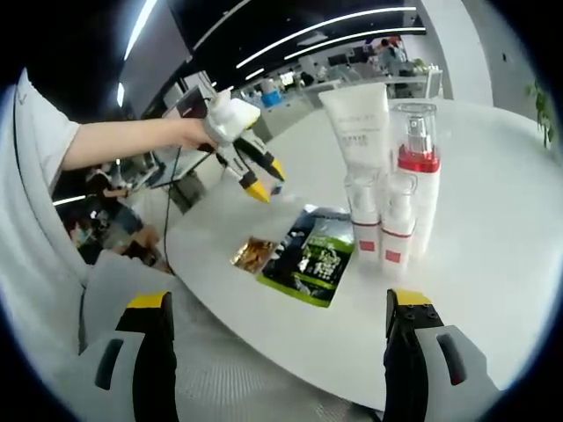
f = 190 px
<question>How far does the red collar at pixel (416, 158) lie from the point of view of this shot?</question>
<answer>approx. 4 inches</answer>
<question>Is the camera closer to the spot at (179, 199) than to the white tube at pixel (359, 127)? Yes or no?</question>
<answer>no</answer>
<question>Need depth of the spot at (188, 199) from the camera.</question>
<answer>approx. 74 inches</answer>
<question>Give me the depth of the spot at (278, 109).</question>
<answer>approx. 98 inches</answer>
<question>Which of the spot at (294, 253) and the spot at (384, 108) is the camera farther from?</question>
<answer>the spot at (294, 253)</answer>
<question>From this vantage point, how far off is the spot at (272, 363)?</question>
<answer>approx. 6 inches</answer>
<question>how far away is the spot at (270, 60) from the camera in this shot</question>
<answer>approx. 135 inches</answer>
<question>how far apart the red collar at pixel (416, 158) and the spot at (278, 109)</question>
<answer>approx. 111 inches</answer>
